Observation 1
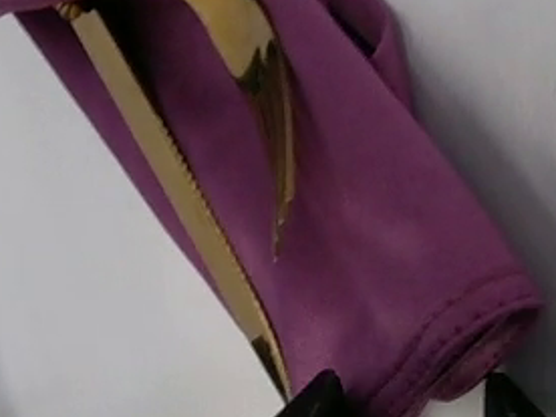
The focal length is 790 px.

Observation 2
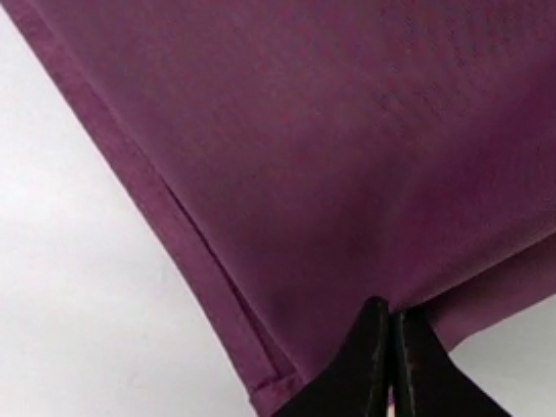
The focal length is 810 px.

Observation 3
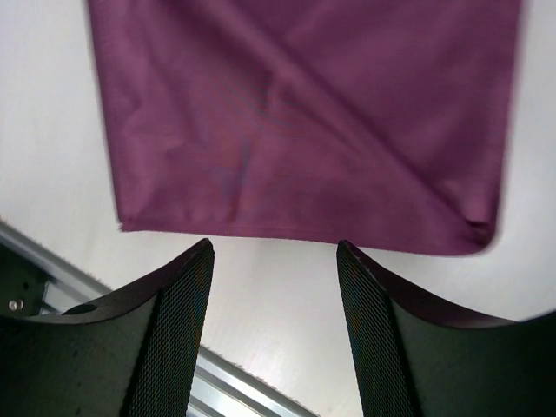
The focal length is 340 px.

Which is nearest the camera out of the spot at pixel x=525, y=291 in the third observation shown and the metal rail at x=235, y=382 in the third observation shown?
the spot at pixel x=525, y=291 in the third observation shown
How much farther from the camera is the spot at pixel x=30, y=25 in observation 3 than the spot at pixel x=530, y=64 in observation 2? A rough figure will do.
11 cm
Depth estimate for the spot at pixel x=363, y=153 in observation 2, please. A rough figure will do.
about 16 cm
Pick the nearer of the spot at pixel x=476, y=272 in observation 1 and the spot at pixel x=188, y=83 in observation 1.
the spot at pixel x=476, y=272 in observation 1
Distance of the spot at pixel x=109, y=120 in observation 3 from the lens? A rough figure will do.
about 23 cm
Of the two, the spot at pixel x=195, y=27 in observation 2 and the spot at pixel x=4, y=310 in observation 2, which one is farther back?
the spot at pixel x=4, y=310 in observation 2
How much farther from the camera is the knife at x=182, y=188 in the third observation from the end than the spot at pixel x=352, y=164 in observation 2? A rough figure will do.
3 cm
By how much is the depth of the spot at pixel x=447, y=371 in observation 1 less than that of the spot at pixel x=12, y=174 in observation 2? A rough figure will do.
8 cm
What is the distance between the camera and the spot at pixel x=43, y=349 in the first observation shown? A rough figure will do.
about 37 cm
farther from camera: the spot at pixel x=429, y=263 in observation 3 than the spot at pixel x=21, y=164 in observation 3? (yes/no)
no
